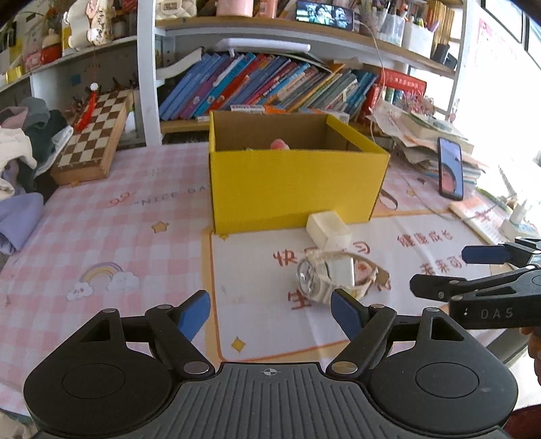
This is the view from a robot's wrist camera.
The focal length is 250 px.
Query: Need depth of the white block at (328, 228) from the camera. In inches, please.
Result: 12.4
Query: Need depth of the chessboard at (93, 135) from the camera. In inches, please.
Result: 16.9
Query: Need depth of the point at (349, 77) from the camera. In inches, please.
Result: 24.5
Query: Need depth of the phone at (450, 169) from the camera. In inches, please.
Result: 19.3
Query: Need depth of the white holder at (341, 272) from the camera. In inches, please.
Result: 9.4
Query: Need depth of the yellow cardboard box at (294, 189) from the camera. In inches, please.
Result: 12.2
